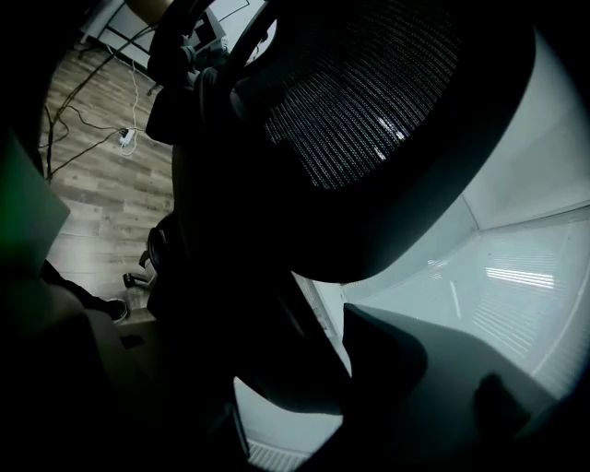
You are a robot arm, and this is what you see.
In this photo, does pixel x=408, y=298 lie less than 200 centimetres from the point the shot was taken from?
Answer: Yes.
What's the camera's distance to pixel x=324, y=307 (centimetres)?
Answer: 76.3 centimetres.
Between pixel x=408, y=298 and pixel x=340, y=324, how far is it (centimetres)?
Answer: 56.1 centimetres.
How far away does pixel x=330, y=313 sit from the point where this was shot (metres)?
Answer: 0.744 metres.
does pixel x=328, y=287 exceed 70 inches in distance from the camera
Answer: No.
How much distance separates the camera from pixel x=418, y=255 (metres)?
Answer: 1.067 metres.
